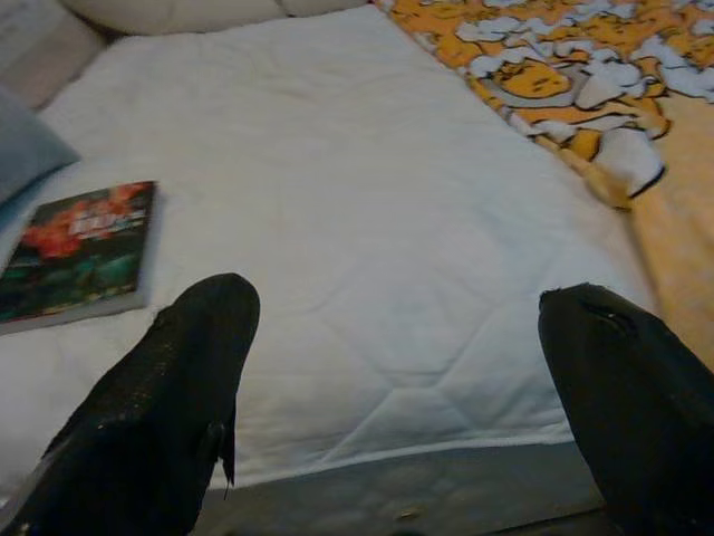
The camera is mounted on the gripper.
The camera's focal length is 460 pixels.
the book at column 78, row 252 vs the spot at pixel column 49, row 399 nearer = the spot at pixel column 49, row 399
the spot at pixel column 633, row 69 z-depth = 71.4 cm
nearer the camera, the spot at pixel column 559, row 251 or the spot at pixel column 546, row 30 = the spot at pixel column 559, row 251
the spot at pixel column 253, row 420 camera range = 36.0 cm
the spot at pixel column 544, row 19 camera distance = 96.3 cm
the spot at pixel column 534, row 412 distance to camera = 39.1 cm
